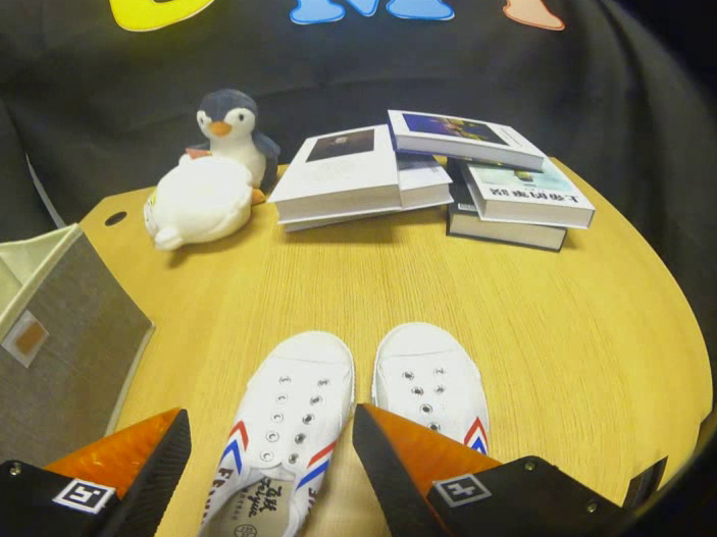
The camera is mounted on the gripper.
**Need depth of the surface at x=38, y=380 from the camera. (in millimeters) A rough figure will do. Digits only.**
155

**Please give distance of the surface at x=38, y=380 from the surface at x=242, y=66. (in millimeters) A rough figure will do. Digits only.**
752

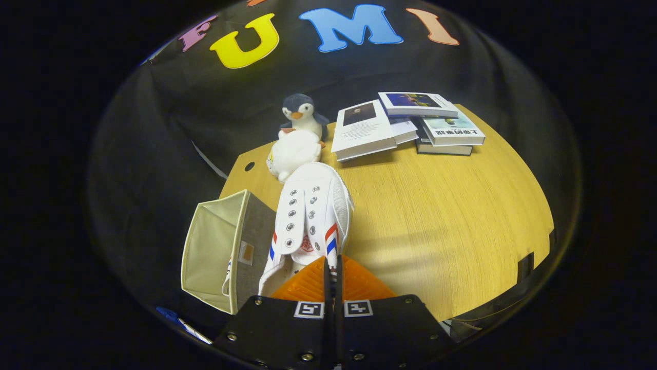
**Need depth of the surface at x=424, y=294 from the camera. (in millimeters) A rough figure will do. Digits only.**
226

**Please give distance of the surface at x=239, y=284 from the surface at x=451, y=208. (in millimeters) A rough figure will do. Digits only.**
434

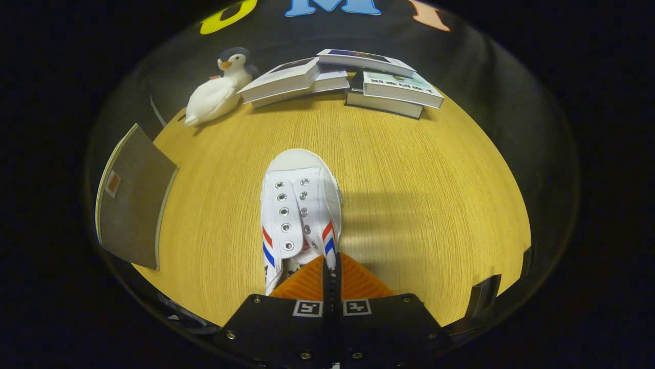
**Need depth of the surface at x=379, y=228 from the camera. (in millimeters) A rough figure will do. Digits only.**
189

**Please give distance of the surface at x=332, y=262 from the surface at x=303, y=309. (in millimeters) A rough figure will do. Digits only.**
66

